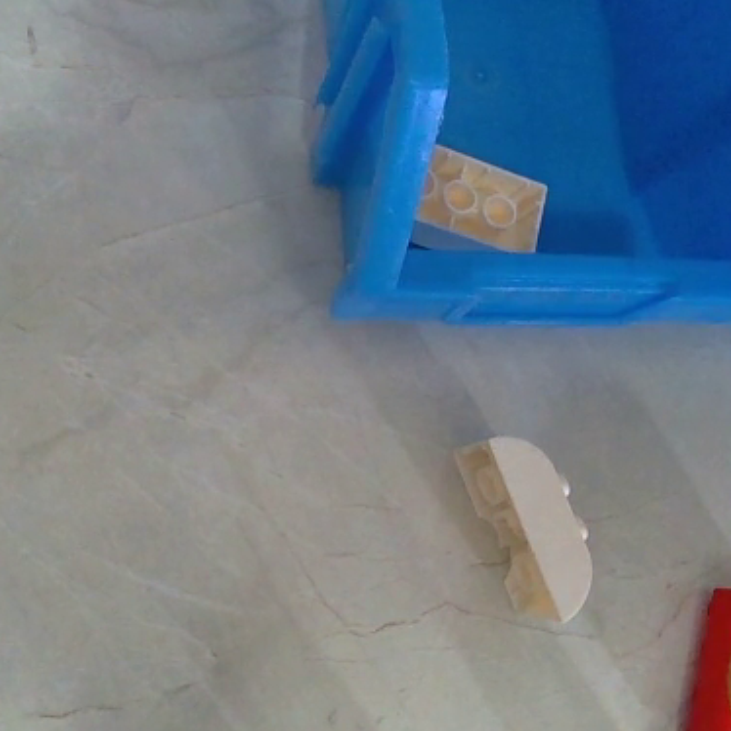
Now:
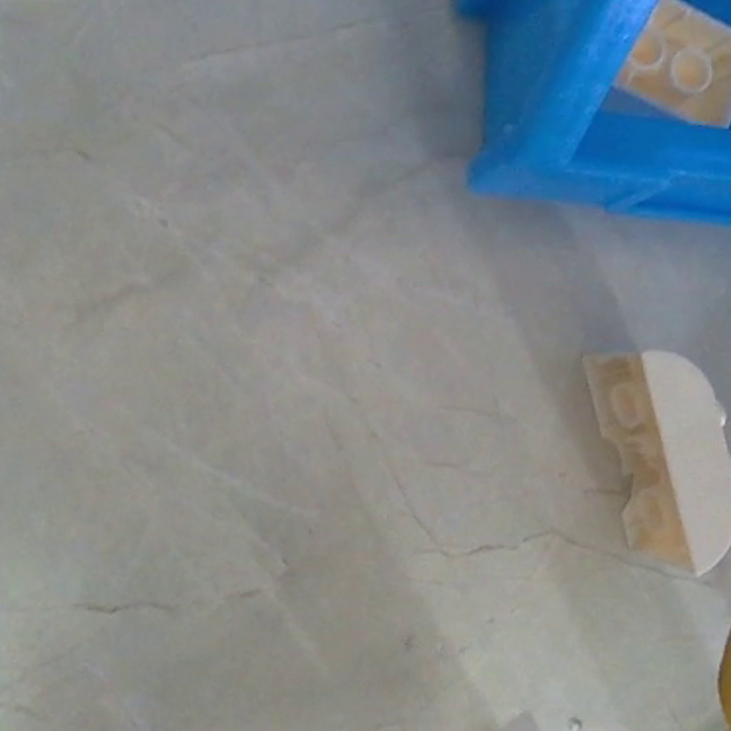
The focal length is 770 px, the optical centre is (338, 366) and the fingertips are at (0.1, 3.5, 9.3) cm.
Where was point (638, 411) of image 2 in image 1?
[498, 490]
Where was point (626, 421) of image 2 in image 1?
[491, 500]
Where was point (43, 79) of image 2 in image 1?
out of view
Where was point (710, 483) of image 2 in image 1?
[563, 545]
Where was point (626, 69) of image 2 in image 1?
[445, 213]
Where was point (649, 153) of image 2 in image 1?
[462, 274]
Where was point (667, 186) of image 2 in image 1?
[480, 298]
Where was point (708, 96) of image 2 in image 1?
[516, 229]
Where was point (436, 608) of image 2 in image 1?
[352, 684]
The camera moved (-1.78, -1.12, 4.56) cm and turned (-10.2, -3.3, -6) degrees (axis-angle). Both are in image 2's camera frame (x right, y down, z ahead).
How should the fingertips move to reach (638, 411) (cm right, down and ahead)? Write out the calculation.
Same point in image 1: (498, 490)
Lens distortion: small
Corrected for the turn = (498, 490) rotated by (10.2, 3.3, 6) degrees = (535, 371)
Disparity in x = 535 − 638 = -103 px
Pixels from centre = 535 − 338 = 197 px
Depth = (focal length × move right − pixels from centre × move ahead) / disparity = (770 × (-1.78) − 197 × 4.56) / (-103) = (-1370.6 − 898.32) / (-103) = -2268.92 / (-103) = 22.0 cm
Right of the camera = (x − centre x) × depth / focal length = (638 − 338) × 22.0 / 770 = 8.6 cm
Down from the camera = (y − centre y) × depth / focal length = (411 − 366) × 22.0 / 770 = 1.3 cm
From the fingertips = (right, down, depth) − fingertips = (8.6, 1.3, 22.0) − (0.1, 3.5, 9.3) = (8.5, -2.2, 12.7) cm
Is that point where the fingertips would close? no
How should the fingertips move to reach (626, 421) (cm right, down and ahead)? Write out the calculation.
Same point in image 1: (491, 500)
Lens distortion: small
Corrected for the turn = (491, 500) rotated by (10.2, 3.3, 6) degrees = (527, 380)
Disparity in x = 527 − 626 = -99 px
Pixels from centre = 527 − 338 = 189 px
Depth = (focal length × move right − pixels from centre × move ahead) / disparity = (770 × (-1.78) − 189 × 4.56) / (-99) = (-1370.6 − 861.84) / (-99) = -2232.44 / (-99) = 22.5 cm
Right of the camera = (x − centre x) × depth / focal length = (626 − 338) × 22.5 / 770 = 8.4 cm
Down from the camera = (y − centre y) × depth / focal length = (421 − 366) × 22.5 / 770 = 1.6 cm
From the fingertips = (right, down, depth) − fingertips = (8.4, 1.6, 22.5) − (0.1, 3.5, 9.3) = (8.3, -1.9, 13.2) cm
Is that point where the fingertips would close? no
